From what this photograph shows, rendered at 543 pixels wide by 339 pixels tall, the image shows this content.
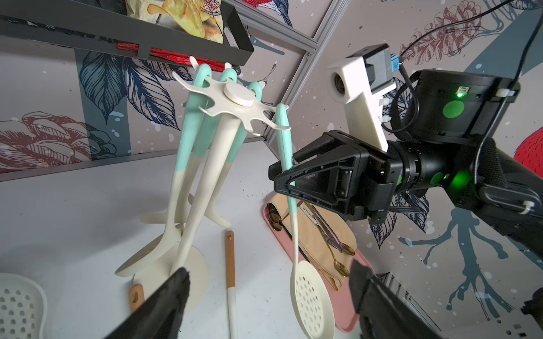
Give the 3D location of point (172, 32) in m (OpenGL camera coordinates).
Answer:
(-0.141, 0.180, -0.276)

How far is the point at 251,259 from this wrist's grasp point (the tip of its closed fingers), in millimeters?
446

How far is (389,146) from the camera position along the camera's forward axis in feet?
0.664

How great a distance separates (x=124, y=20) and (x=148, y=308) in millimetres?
306

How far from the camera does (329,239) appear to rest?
26.33 inches

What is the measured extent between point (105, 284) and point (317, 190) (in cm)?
41.7

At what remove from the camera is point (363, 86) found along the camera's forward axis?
16.0cm

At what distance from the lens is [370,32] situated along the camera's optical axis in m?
0.605

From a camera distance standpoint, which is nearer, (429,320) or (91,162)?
(91,162)

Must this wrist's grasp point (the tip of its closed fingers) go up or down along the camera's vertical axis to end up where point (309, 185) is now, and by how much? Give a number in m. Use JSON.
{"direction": "up", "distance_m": 0.032}

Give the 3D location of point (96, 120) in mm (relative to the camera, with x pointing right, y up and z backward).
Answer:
(-420, 103, -461)

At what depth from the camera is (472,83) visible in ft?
0.545

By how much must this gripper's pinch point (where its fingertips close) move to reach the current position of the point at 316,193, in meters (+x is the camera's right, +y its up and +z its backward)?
(0.047, 0.024, -0.101)

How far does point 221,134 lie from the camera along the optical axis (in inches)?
6.68

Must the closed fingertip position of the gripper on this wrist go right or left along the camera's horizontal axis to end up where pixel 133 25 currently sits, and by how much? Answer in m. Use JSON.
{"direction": "left", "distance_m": 0.176}

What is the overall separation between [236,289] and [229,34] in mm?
561

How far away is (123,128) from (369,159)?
59.8cm

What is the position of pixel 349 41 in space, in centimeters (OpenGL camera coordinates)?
(27.0, 39.7, -65.0)

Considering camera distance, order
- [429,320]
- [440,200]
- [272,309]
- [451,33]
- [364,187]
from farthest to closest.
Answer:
1. [429,320]
2. [440,200]
3. [451,33]
4. [272,309]
5. [364,187]

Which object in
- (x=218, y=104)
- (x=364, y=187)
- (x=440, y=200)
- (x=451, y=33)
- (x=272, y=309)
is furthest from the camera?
(x=440, y=200)

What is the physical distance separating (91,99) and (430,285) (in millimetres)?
1084

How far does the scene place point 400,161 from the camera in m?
0.164

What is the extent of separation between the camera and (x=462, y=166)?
7.83 inches

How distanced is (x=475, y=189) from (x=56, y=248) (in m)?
0.623

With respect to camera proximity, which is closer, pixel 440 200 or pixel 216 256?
pixel 216 256

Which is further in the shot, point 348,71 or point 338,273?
point 338,273

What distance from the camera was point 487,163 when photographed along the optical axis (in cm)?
18.5
